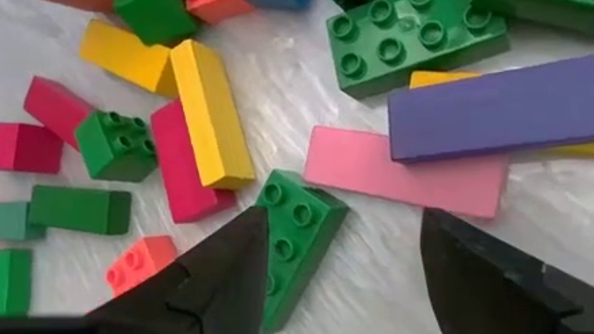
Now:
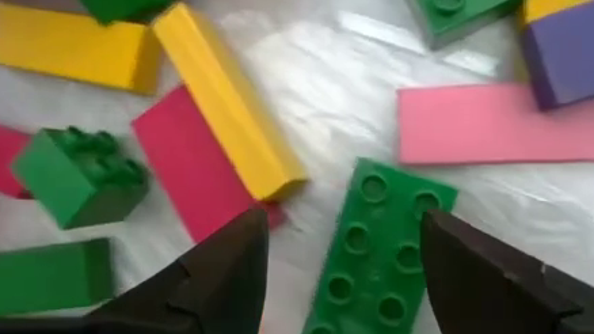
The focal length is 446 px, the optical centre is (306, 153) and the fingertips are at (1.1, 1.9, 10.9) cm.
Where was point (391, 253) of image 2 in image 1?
[274, 242]
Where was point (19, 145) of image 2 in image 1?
[82, 119]
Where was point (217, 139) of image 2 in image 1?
[190, 138]
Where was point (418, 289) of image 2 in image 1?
[287, 272]
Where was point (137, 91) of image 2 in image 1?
[162, 94]
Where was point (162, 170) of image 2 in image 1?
[160, 152]
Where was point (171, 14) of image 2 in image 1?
[181, 45]
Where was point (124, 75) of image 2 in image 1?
[153, 82]
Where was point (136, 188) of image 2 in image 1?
[150, 161]
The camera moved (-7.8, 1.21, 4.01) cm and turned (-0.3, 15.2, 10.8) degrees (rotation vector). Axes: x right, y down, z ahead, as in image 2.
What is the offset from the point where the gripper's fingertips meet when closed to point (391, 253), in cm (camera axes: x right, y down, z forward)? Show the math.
Match in image 1: (274, 242)
Lens distortion: small
With the camera's turn undone = (274, 242) rotated by (0.3, -15.2, -10.8) degrees = (169, 260)
Disparity in x = 169 - 391 = -222 px
Pixels from centre = 169 - 306 = -137 px
Depth = (focal length * move right - pixels from centre * move ahead) / disparity = (446 * (-7.8) - (-137) * 4.01) / (-222) = (-3478.8 - (-549.37)) / (-222) = -2929.43 / (-222) = 13.2 cm
Right of the camera = (x - centre x) * depth / focal length = (391 - 306) * 13.2 / 446 = 2.5 cm
Down from the camera = (y - centre y) * depth / focal length = (253 - 153) * 13.2 / 446 = 3.0 cm
Offset = (right, down, depth) - fingertips = (2.5, 3.0, 13.2) - (1.1, 1.9, 10.9) = (1.4, 1.1, 2.3) cm
Would closing now pinch that exact spot? no
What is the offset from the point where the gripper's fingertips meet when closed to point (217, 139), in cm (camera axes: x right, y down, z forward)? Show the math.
Match in image 1: (190, 138)
Lens distortion: small
With the camera's turn undone = (190, 138) rotated by (0.3, -15.2, -10.8) degrees = (50, 170)
Disparity in x = 50 - 217 = -167 px
Pixels from centre = 50 - 306 = -256 px
Depth = (focal length * move right - pixels from centre * move ahead) / disparity = (446 * (-7.8) - (-256) * 4.01) / (-167) = (-3478.8 - (-1026.56)) / (-167) = -2452.24 / (-167) = 14.7 cm
Right of the camera = (x - centre x) * depth / focal length = (217 - 306) * 14.7 / 446 = -2.9 cm
Down from the camera = (y - centre y) * depth / focal length = (139 - 153) * 14.7 / 446 = -0.5 cm
Offset = (right, down, depth) - fingertips = (-2.9, -0.5, 14.7) - (1.1, 1.9, 10.9) = (-4.0, -2.4, 3.8) cm
Would closing now pinch that exact spot? no
